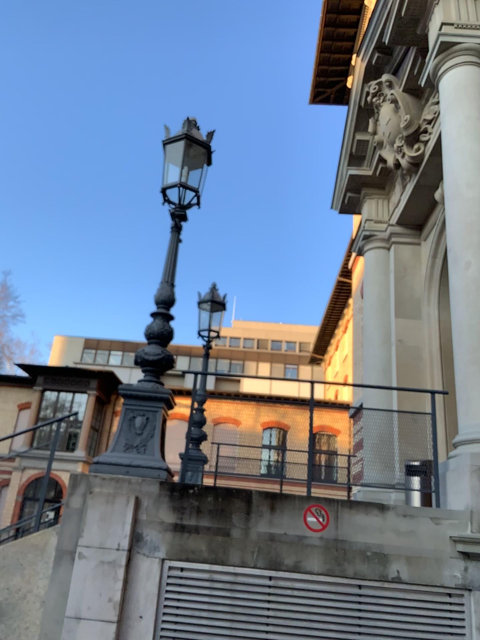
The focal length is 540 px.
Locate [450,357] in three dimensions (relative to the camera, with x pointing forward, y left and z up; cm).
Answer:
(489, -193, -40)

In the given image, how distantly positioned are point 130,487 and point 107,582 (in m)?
0.67

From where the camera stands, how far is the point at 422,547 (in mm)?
3992

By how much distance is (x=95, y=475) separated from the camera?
4219 millimetres

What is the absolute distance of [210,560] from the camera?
3.99 m

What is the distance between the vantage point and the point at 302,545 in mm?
4020

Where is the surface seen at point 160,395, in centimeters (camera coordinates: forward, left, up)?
(473, 70, -72)

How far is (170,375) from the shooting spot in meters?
4.96

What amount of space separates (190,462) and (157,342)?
1.11 m

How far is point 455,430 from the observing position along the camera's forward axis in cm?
473

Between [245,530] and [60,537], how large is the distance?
139cm

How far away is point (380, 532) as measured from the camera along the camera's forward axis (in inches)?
159

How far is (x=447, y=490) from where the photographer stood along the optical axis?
4.24 meters

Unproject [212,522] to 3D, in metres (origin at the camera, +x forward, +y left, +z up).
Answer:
(4.07, 0.20, -1.59)

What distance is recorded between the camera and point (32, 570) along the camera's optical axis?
13.4ft

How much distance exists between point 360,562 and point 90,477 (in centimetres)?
215
